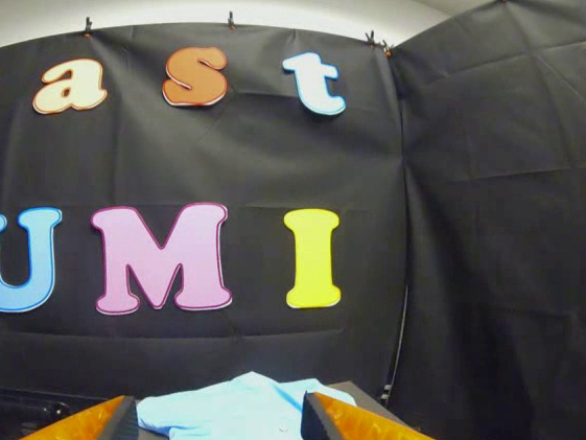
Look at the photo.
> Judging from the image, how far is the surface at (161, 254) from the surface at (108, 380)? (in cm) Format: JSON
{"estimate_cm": 42.9}
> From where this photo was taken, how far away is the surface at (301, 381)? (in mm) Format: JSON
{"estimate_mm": 490}
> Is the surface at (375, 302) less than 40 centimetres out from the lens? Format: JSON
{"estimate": false}
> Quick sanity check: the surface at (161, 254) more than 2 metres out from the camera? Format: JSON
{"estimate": false}
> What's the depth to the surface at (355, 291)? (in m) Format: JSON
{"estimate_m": 0.980}
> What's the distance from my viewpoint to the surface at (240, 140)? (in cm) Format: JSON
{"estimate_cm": 97.2}
